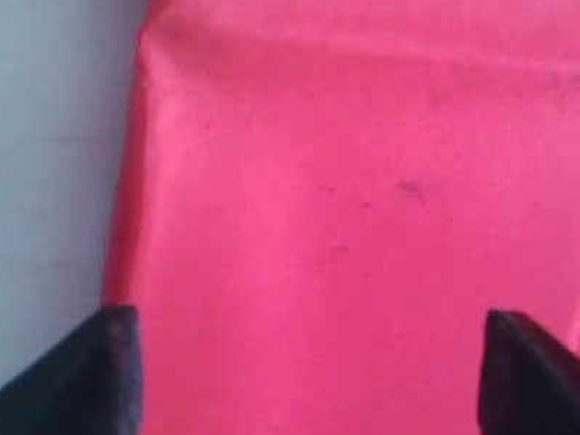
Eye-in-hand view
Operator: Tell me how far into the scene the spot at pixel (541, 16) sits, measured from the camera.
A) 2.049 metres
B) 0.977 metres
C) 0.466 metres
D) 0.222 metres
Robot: D) 0.222 metres
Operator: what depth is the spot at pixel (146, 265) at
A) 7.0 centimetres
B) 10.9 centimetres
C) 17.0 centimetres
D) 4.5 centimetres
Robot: C) 17.0 centimetres
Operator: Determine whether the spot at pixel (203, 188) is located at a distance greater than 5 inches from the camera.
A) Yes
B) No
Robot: A) Yes
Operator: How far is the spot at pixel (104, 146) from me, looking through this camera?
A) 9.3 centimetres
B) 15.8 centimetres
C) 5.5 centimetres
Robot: B) 15.8 centimetres
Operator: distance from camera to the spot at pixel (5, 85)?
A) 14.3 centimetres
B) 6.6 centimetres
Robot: A) 14.3 centimetres
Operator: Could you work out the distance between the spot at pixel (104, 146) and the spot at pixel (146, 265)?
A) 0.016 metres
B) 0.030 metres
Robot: B) 0.030 metres
